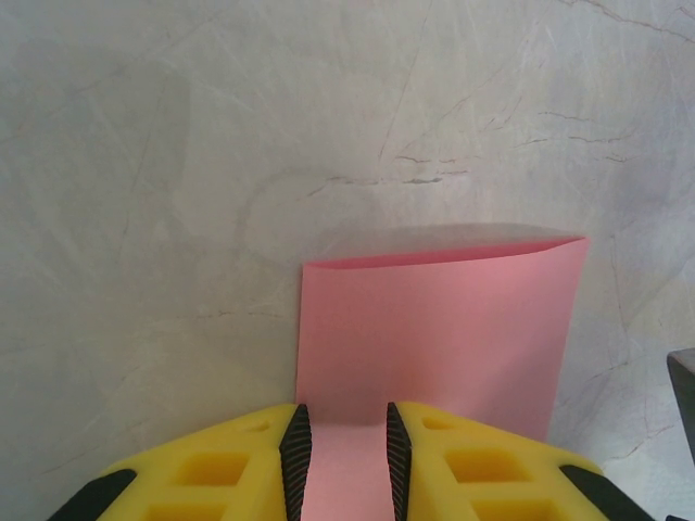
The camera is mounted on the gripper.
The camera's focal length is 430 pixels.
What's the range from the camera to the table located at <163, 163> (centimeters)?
6.7 cm.
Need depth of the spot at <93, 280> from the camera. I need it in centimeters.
6.6 cm.
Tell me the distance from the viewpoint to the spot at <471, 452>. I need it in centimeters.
6.9 cm.
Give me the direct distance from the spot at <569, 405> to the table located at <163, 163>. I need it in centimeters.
15.0 cm.
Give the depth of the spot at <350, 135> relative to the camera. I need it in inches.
3.2 in.
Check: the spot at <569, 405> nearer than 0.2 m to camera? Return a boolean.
True
